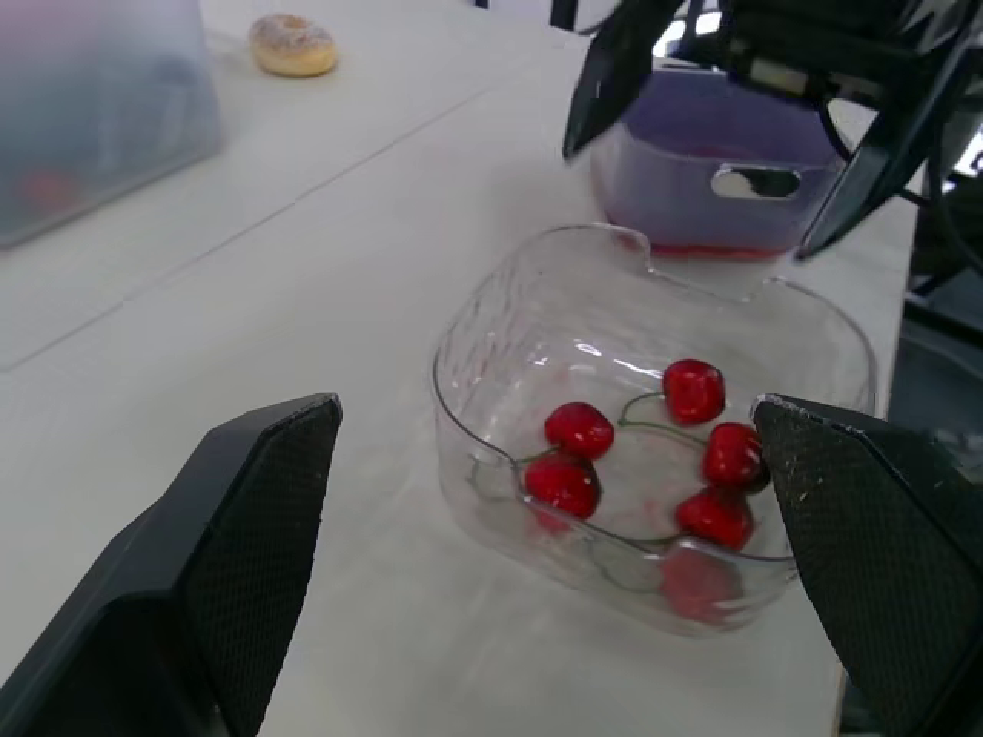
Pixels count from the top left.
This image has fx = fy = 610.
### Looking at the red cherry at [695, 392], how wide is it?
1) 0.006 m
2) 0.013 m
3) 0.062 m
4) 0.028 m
4)

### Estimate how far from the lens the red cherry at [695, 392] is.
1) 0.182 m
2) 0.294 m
2)

